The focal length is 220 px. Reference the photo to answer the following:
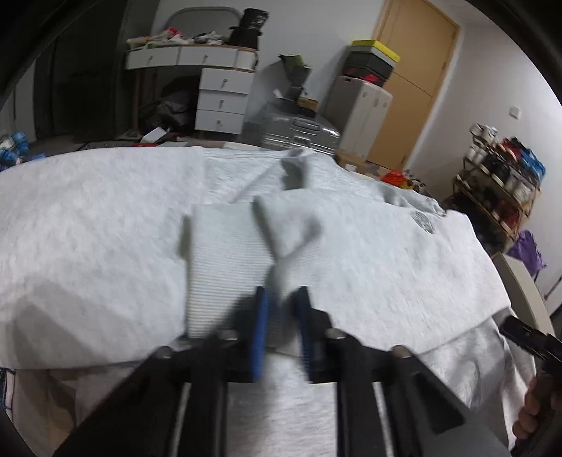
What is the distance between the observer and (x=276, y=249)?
0.132m

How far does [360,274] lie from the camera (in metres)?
0.141

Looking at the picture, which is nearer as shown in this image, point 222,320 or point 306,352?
point 306,352

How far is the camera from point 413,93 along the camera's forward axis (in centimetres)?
106.6

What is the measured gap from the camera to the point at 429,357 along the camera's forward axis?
119mm

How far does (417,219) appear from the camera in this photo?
0.206 metres

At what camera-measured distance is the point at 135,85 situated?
0.841m

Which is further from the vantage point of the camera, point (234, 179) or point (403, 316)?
point (234, 179)

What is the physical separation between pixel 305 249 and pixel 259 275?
3.3cm

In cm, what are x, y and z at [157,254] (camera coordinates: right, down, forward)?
(-6.9, 0.8, 10.6)

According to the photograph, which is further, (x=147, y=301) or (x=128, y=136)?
(x=128, y=136)

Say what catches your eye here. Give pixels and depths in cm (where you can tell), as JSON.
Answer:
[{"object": "large light grey sweatshirt", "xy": [369, 253], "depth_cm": 15.3}, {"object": "shoe rack", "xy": [502, 190]}, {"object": "small dark logo", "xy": [423, 222], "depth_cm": 20.7}, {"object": "wooden door", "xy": [415, 84], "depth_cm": 102.2}, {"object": "silver suitcase", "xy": [301, 129], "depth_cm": 92.8}, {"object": "white drawer desk", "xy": [218, 94], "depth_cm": 88.9}]

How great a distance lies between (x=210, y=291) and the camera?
10.5 cm

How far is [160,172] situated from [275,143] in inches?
36.34

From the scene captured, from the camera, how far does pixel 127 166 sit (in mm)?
123

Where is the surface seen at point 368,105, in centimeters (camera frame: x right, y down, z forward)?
(45.0, -70.1, 92.6)

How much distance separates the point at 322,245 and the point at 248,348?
0.287 ft

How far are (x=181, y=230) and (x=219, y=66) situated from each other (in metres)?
1.099
